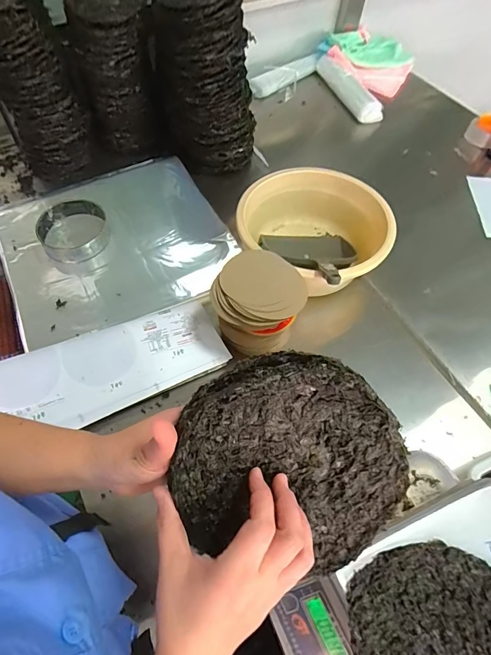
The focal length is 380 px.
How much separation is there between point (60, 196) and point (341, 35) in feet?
3.886

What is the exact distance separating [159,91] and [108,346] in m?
0.783

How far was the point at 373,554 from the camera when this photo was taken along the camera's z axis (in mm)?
413

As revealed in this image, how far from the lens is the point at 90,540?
43.3cm

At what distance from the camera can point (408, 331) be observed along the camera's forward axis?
91.6cm

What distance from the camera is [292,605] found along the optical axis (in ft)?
1.420

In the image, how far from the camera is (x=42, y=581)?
0.261 meters

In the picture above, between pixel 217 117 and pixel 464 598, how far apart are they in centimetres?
110.3

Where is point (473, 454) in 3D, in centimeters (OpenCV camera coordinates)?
(44.1, 25.4, 76.8)

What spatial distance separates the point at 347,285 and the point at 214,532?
2.494ft

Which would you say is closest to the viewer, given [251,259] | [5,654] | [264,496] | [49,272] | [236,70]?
[5,654]

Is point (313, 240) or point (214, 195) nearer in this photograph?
point (313, 240)

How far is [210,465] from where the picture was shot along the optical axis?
295 millimetres

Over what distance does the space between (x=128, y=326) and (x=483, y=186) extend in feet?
3.659

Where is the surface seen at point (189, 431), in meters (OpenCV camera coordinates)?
(-0.044, 0.080, 0.278)

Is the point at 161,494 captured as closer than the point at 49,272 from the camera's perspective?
Yes

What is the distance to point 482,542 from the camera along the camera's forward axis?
1.411 feet

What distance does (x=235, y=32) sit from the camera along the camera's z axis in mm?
950

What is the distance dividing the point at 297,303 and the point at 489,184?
2.986ft

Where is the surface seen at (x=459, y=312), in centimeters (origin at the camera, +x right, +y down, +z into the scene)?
(50.9, -2.9, 97.2)

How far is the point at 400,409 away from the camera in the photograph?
0.803 metres

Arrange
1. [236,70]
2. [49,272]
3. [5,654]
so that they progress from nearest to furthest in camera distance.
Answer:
[5,654], [236,70], [49,272]

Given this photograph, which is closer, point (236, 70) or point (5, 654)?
point (5, 654)
